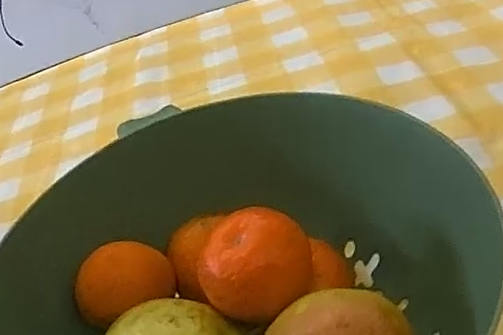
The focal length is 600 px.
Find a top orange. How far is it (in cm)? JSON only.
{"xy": [257, 260], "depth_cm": 21.0}
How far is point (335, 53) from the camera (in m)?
0.45
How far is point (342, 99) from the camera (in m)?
0.25
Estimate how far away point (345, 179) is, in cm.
26.6
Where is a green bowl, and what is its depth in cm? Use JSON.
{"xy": [372, 180], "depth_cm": 25.6}
